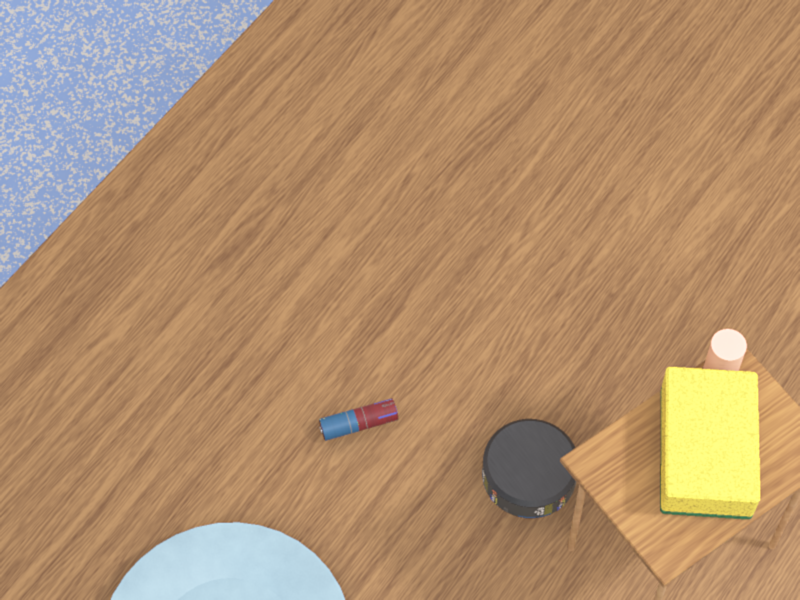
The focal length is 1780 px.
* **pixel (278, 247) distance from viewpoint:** 6 feet
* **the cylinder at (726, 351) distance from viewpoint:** 5 feet
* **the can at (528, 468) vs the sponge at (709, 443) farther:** The can
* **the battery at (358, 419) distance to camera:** 5 feet
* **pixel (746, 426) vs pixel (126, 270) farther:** Pixel (126, 270)
